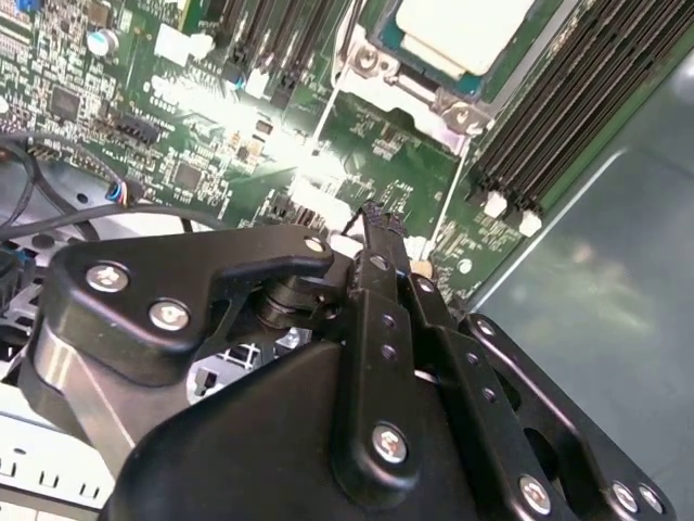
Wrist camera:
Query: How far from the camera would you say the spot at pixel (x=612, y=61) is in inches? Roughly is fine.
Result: I'd estimate 7 inches.
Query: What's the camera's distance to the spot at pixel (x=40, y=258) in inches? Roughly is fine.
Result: The depth is 9 inches.
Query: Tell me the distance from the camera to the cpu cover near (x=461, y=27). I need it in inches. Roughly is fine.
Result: That's 6 inches.
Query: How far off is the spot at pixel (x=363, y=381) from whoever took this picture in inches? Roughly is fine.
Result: Looks like 3 inches.
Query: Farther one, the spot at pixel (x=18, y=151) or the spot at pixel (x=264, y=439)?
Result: The spot at pixel (x=18, y=151) is the farther one.
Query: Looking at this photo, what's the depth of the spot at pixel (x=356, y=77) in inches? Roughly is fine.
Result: 7 inches from the camera.
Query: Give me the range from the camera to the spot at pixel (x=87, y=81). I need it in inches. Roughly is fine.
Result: 7 inches from the camera.
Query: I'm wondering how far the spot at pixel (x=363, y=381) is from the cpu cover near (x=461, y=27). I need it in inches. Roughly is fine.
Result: Looks like 6 inches.
